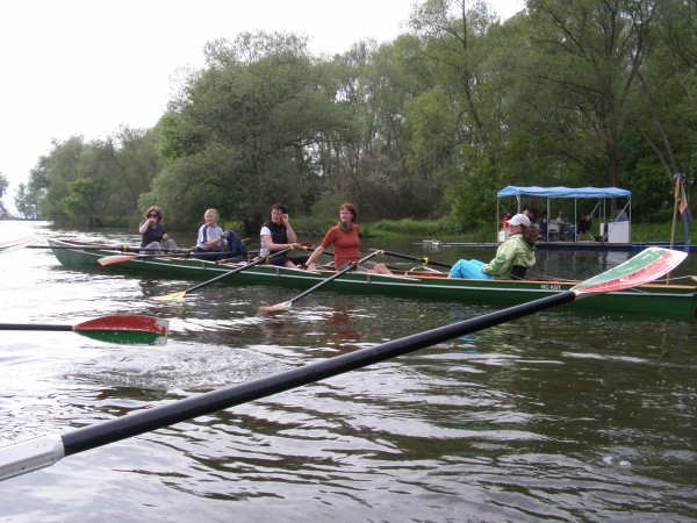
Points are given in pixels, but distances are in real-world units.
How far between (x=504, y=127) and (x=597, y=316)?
1016 inches

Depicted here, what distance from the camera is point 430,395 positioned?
5.23 metres

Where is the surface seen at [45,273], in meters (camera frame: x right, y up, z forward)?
(-6.70, -0.27, 14.71)

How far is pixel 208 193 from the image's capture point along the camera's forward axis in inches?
1329

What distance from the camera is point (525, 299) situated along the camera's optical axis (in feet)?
29.9

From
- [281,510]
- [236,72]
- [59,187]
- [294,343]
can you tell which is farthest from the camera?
[59,187]

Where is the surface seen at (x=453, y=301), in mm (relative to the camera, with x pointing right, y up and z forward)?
(1568, -598, 9914)

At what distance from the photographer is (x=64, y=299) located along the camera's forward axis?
1070 cm

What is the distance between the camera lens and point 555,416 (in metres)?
4.74

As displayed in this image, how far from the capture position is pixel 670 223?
92.3 feet

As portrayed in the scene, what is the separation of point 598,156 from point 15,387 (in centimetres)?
2859

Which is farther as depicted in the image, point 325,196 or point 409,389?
point 325,196

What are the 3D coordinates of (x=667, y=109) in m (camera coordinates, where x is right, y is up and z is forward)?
(14.00, 6.66, 29.19)

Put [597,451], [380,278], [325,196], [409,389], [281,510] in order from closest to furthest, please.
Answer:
[281,510] < [597,451] < [409,389] < [380,278] < [325,196]

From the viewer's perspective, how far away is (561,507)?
338 cm

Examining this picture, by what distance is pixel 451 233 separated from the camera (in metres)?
33.8

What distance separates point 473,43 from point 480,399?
101 ft

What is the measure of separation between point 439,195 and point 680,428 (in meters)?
35.4

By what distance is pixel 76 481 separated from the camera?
146 inches

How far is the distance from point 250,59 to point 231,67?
193 cm

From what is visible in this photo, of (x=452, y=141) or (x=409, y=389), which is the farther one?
(x=452, y=141)

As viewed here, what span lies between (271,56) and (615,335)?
2964 centimetres

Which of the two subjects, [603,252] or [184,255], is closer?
[184,255]
